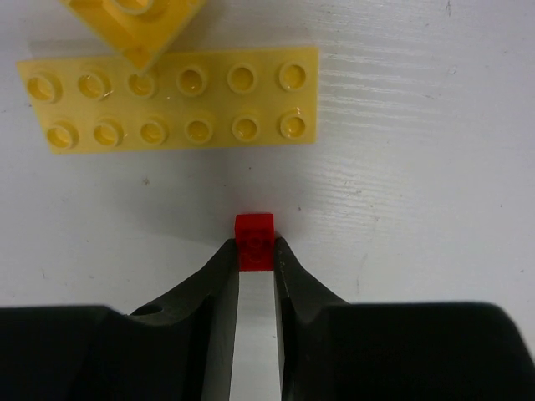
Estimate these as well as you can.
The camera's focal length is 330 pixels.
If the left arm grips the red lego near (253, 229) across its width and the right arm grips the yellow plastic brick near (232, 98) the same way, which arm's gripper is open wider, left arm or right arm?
Right arm.
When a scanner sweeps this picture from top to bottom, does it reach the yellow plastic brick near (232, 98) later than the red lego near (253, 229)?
No.
